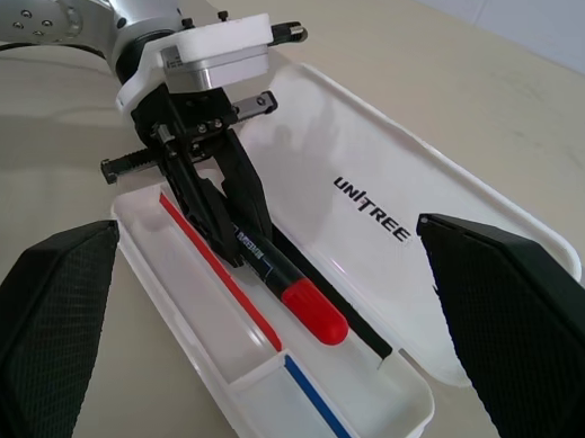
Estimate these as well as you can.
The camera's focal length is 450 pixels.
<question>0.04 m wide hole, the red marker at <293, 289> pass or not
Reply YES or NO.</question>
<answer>YES.</answer>
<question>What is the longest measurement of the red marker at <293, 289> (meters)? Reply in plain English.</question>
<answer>From one end to the other, the red marker at <293, 289> is roughly 0.082 m.</answer>
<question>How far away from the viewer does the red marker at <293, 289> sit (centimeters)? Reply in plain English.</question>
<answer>The depth of the red marker at <293, 289> is 23.6 cm.</answer>
